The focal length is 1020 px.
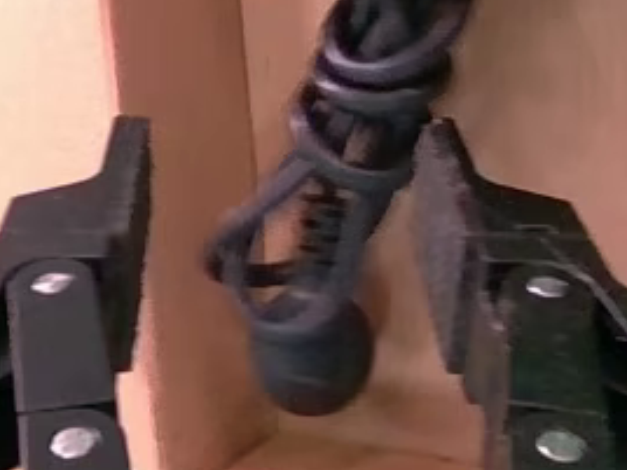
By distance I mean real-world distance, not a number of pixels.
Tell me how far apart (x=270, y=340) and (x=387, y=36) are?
3.62 inches

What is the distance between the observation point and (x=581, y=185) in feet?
0.884

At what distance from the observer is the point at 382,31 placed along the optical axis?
0.231m

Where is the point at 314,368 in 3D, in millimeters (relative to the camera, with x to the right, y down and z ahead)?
(0, 35, 280)

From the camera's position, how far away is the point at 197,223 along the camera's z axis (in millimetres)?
297

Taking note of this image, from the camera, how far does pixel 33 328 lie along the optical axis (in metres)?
0.113

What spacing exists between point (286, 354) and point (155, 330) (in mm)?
39

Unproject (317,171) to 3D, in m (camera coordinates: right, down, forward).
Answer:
(0.000, -0.016, 0.248)

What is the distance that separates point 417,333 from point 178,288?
70 mm

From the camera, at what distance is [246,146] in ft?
1.017

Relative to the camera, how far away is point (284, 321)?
0.896ft

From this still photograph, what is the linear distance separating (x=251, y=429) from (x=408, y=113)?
0.128m

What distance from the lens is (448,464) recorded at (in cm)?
29.7

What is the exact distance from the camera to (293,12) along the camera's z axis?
0.974ft

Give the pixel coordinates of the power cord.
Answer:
(398,40)
